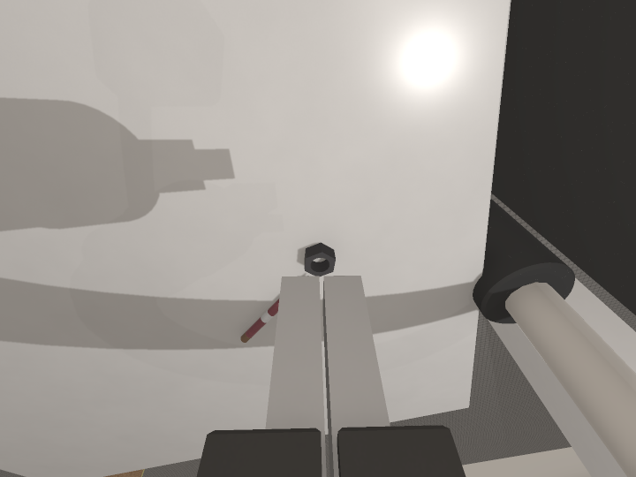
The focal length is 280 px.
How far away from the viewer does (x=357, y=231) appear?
0.799ft

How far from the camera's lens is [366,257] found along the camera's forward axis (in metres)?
0.262

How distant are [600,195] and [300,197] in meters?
0.642

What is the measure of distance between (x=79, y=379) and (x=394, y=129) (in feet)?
1.502

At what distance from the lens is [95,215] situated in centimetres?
21.7

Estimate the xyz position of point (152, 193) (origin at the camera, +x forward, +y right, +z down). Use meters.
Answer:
(0.209, -0.122, -0.034)

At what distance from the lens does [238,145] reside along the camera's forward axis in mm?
192

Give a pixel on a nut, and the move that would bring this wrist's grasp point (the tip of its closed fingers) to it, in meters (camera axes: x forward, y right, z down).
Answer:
(321, 265), offset (0.150, 0.002, 0.005)

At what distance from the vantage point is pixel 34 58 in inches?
6.15

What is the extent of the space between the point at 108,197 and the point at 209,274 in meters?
0.099

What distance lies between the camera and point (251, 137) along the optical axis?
0.190 m

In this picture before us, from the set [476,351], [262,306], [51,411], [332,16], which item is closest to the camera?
[332,16]

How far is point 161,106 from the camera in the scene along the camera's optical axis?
175 millimetres

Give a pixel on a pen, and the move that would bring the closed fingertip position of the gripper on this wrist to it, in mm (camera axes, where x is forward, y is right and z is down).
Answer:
(261, 321), offset (188, -61, 68)

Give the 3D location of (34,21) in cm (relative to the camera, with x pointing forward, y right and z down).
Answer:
(14.7, -14.7, -11.3)

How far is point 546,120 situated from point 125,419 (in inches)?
38.27

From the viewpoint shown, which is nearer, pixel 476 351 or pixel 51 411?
pixel 51 411

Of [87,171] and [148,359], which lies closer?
[87,171]

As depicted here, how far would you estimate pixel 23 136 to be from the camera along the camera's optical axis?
18.0cm
